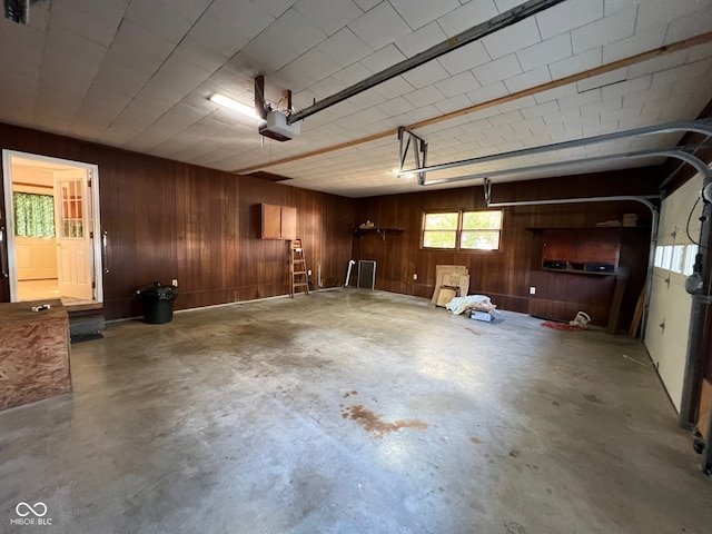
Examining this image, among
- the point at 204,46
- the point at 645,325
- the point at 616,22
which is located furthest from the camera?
the point at 645,325

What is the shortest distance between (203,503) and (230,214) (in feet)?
18.4

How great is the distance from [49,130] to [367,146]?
4.35 metres

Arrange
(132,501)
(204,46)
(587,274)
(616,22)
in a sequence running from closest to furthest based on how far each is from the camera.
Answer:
(132,501) → (616,22) → (204,46) → (587,274)

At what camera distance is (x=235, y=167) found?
569cm

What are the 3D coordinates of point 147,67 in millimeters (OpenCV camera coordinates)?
(-1735, -1661, 2428)

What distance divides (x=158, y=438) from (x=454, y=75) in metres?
3.54

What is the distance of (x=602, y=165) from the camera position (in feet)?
15.8

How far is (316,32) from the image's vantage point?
198cm

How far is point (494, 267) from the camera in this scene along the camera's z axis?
649 cm

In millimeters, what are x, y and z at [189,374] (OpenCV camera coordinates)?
(-1691, 1091, 2967)

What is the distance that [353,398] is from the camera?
258 centimetres

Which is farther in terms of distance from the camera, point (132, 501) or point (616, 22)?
point (616, 22)

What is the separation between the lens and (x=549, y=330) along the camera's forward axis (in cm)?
488

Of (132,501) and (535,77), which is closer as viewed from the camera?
(132,501)

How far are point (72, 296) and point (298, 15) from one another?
5.64 metres

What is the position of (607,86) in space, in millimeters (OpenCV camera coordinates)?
(2160, -1550, 2502)

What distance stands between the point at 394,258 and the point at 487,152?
168 inches

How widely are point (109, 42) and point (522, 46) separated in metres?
2.96

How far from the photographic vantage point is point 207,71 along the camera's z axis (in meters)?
2.46

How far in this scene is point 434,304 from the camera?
6.66m

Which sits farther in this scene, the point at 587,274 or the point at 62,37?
the point at 587,274

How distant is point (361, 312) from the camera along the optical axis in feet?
19.4
